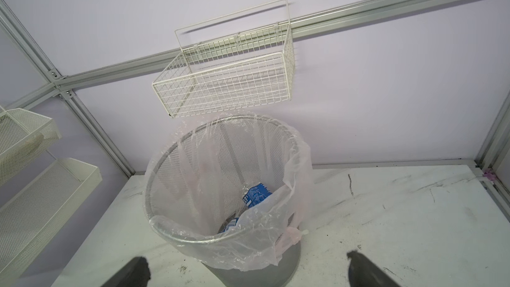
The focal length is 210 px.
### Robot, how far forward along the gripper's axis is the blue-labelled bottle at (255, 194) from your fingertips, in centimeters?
32.1 centimeters.

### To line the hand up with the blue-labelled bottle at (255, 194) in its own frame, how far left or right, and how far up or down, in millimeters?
Right by 28 millimeters, down by 224 millimeters.

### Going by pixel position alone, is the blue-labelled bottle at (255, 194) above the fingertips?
Yes.

